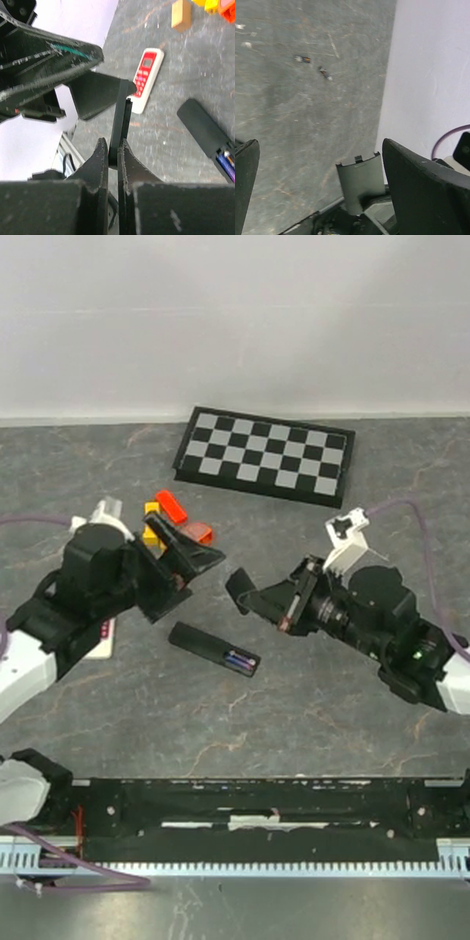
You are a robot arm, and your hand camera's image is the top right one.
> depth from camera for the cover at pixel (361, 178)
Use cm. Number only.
18.2
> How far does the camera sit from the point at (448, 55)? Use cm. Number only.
73.9
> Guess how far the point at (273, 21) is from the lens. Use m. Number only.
0.307
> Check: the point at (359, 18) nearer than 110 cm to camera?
yes
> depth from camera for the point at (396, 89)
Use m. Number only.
0.804
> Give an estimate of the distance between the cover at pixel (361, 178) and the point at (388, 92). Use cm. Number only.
66.3
